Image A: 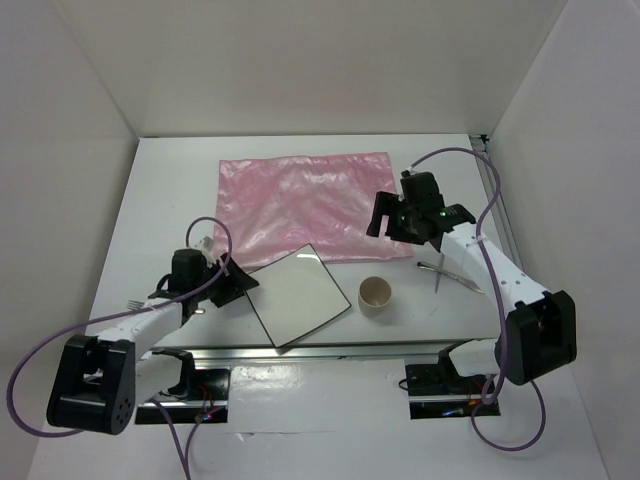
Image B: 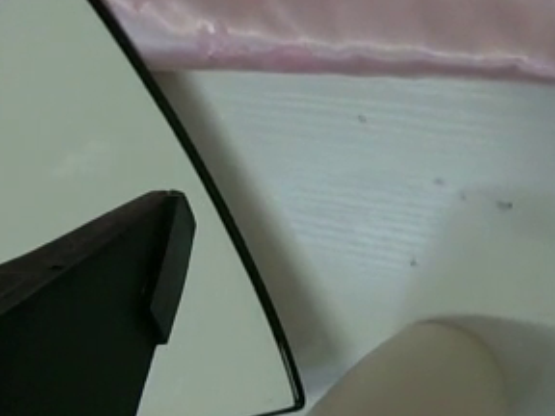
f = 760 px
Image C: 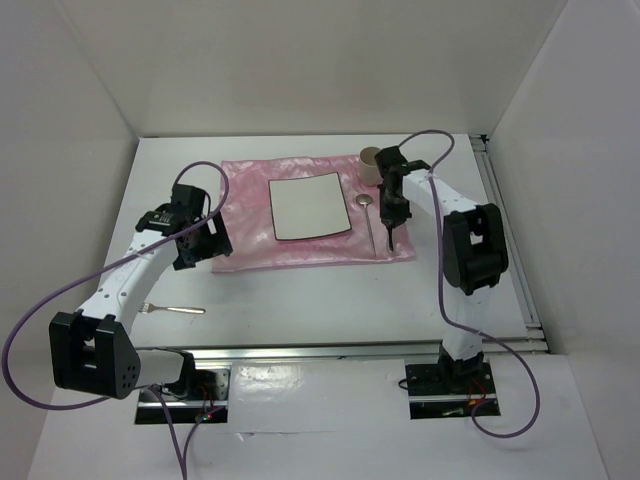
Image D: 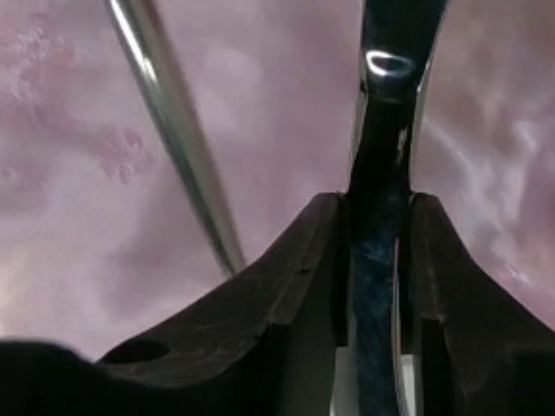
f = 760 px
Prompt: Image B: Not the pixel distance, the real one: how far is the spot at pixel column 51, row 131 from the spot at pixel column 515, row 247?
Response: 21.7 cm

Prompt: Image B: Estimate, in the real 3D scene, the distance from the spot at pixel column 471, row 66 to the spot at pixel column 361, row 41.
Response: 4.1 cm

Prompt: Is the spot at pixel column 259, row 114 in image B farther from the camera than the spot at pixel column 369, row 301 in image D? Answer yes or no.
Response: yes

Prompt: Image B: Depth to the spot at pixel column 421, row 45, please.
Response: 26.0 cm

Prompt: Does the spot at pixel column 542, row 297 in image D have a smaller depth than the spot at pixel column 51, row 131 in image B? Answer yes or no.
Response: yes

